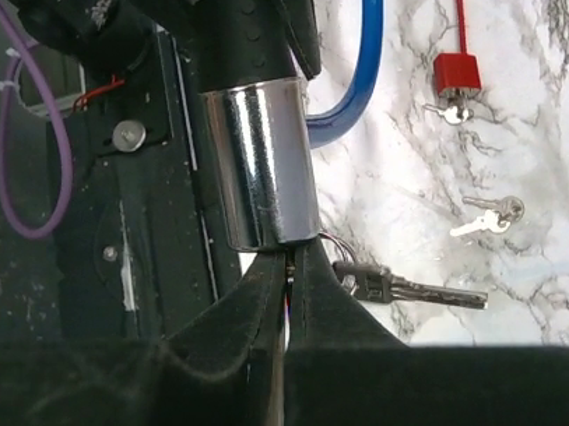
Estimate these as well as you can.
| the cylinder located at (256, 119) - width | 2 cm |
| real length of the cylinder located at (256, 119) | 4 cm |
